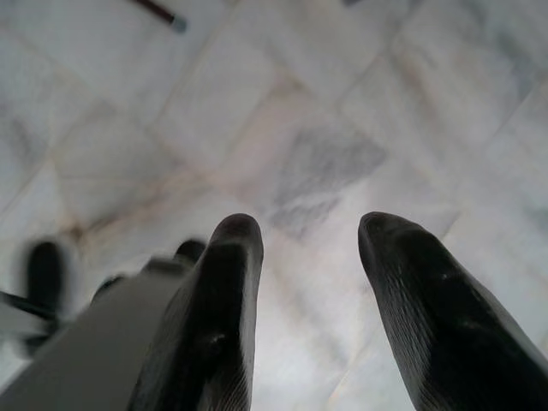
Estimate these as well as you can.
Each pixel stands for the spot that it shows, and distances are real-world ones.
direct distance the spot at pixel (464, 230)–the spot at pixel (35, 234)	81.5 cm
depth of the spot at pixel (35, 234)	61.8 cm
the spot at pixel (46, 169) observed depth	62.7 cm
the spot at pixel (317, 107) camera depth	67.1 cm
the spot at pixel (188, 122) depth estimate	65.0 cm
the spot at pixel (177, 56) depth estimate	65.6 cm
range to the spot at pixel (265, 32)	67.1 cm
